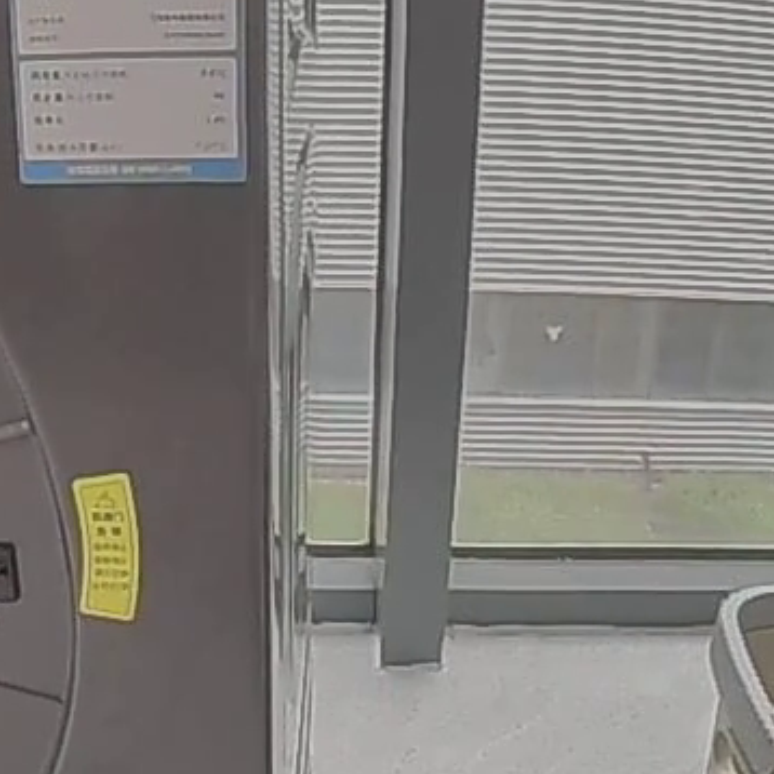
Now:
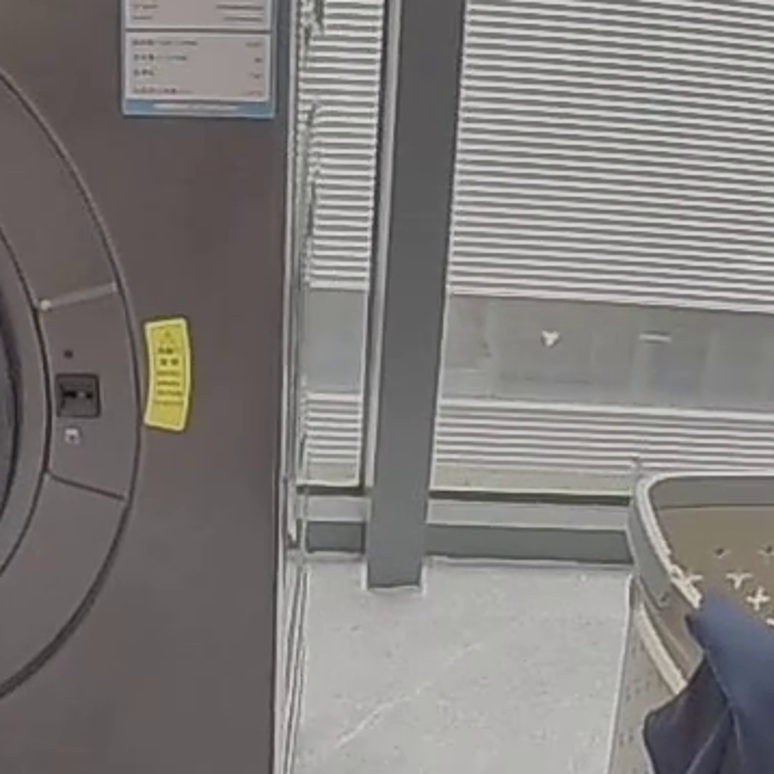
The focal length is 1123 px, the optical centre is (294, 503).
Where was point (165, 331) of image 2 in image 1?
[100, 491]
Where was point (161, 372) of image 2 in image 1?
[98, 546]
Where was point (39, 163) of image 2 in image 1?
out of view
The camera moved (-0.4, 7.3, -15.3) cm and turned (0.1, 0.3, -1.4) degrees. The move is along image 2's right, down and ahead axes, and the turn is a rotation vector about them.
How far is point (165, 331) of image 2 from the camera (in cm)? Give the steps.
In image 1: (100, 491)
Lens distortion: small
Without the rotation = (100, 491) rotated by (-0.1, -0.3, 1.4) degrees = (94, 488)
Disparity in y = 488 − 331 = 157 px
Pixels from centre = 488 − 503 = -15 px
Depth = (focal length × move down − pixels from centre × move ahead) / disparity = (1123 × 7.3 − (-15) × (-15.3)) / 157 = (8197.9 − 229.5) / 157 = 7968.4 / 157 = 50.8 cm
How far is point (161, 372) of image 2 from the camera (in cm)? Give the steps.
In image 1: (98, 546)
Lens distortion: small
Without the rotation = (98, 546) rotated by (-0.1, -0.3, 1.4) degrees = (91, 543)
Disparity in y = 543 − 372 = 171 px
Pixels from centre = 543 − 503 = 40 px
Depth = (focal length × move down − pixels from centre × move ahead) / disparity = (1123 × 7.3 − 40 × (-15.3)) / 171 = (8197.9 − (-612)) / 171 = 8809.9 / 171 = 51.5 cm
